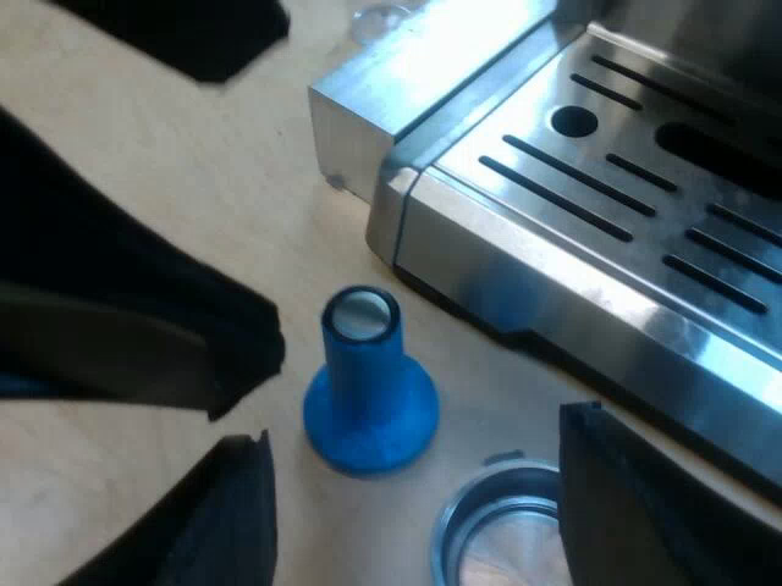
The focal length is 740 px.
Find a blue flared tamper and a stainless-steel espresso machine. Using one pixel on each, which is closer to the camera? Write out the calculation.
Blue flared tamper: pixel (367, 391), depth: about 24.1 cm
Stainless-steel espresso machine: pixel (585, 183), depth: about 27.9 cm
Depths: 24.1 < 27.9
Closer: blue flared tamper
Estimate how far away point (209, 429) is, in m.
0.283
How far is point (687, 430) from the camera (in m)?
0.254
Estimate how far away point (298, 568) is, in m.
0.252
